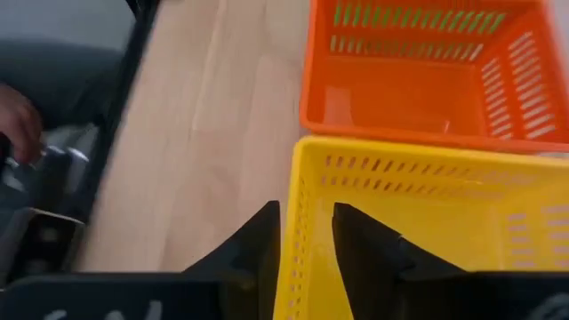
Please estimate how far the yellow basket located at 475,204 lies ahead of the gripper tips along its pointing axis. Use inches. The remaining forward travel before the fingers are even with the yellow basket located at 475,204 is 3.1 inches.
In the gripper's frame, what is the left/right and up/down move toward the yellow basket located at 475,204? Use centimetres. Aligning the claw with the yellow basket located at 475,204 in the gripper's own frame takes 12.3 centimetres to the right and 4.2 centimetres down.
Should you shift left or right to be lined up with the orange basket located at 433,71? To line up with the orange basket located at 433,71, the gripper must shift right.
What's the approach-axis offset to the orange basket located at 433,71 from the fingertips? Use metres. Along the gripper's pointing direction, the orange basket located at 433,71 lies ahead of the fingertips by 0.156 metres.
